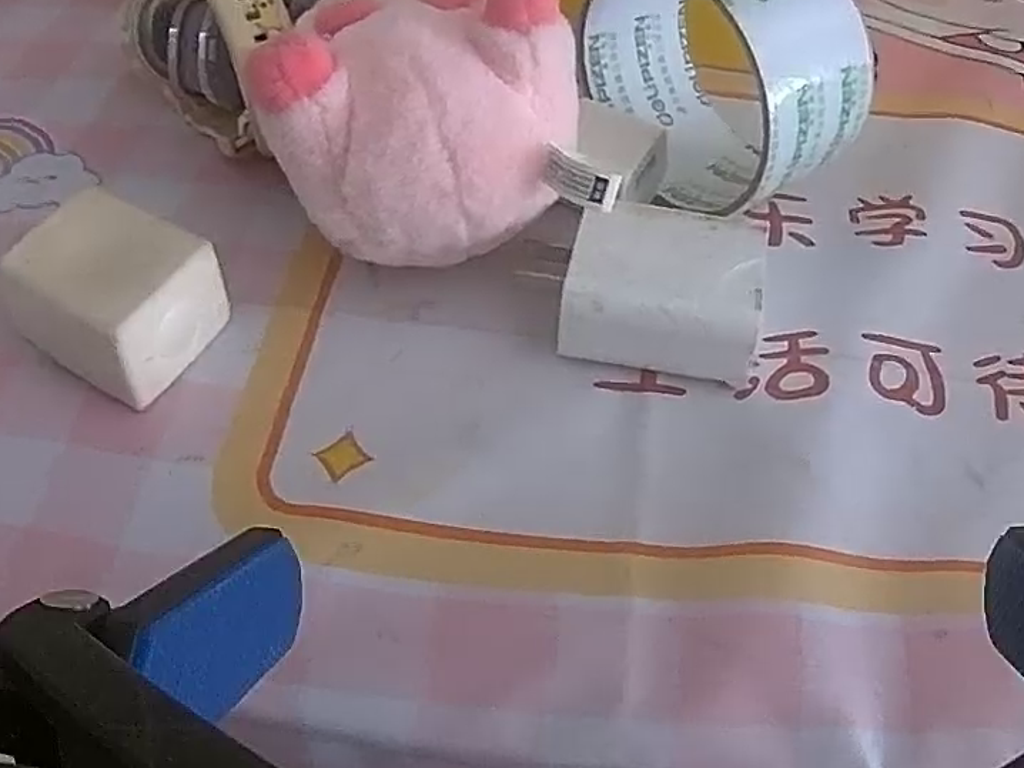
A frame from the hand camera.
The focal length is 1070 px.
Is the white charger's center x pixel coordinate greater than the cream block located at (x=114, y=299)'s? yes
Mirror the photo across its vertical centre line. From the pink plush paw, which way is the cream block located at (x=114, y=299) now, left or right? right
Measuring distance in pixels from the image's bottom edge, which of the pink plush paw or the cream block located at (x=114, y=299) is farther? the pink plush paw
